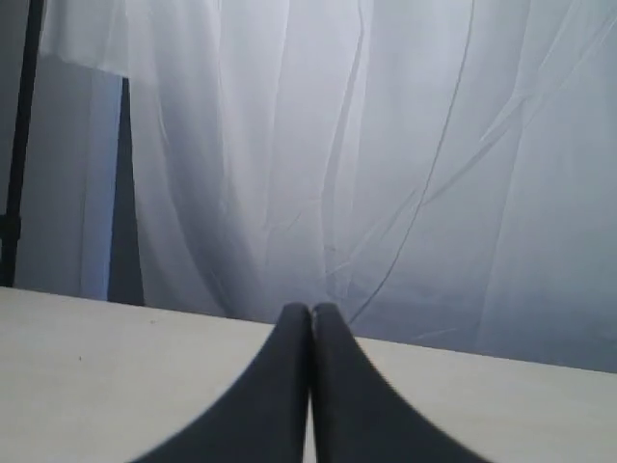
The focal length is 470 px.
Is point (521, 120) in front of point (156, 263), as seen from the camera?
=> Yes.
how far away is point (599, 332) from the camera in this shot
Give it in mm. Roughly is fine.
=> 834
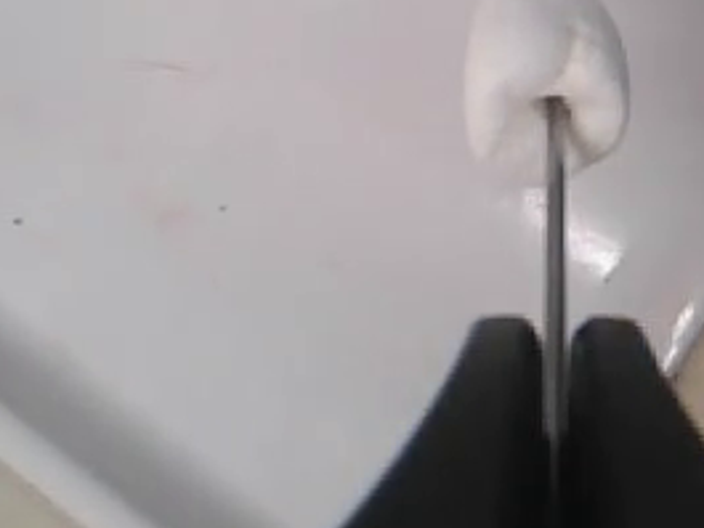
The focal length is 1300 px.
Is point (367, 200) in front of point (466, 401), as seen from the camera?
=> No.
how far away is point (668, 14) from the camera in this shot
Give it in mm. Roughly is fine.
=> 263
